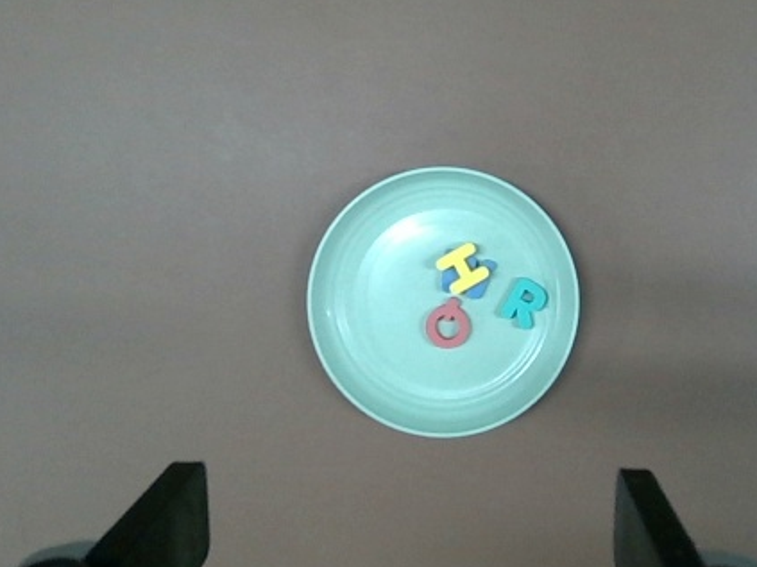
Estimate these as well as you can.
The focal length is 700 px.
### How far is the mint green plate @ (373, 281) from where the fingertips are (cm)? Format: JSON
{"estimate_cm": 37.0}

